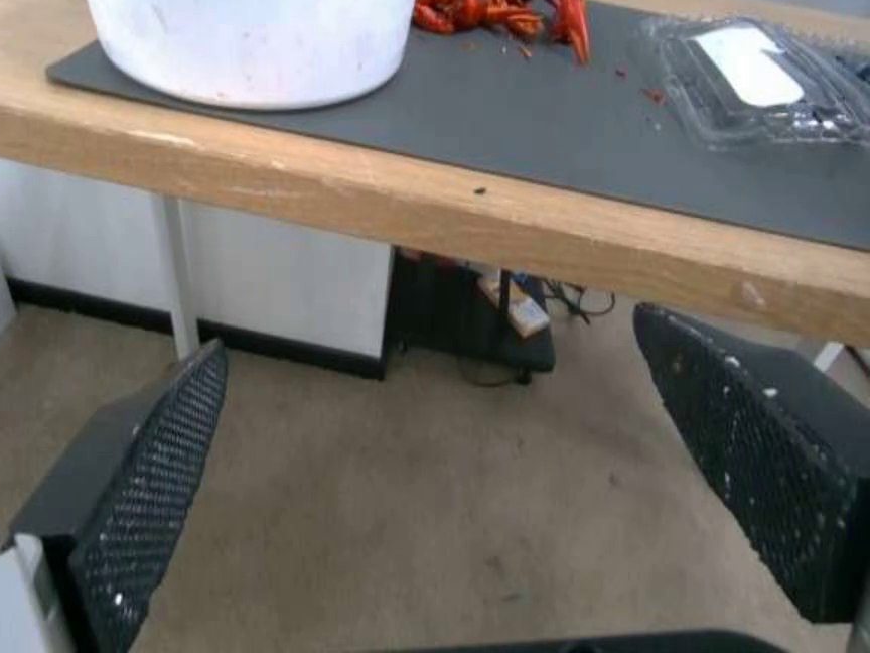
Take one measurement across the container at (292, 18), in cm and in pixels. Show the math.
Physical size ≈ 16.3 cm
Edge pixels: (93, 18), (409, 18)
Size in pixels = 409 - 93 = 316 px
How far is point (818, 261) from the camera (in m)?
0.223
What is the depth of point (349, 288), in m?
1.075
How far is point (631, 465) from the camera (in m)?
1.123
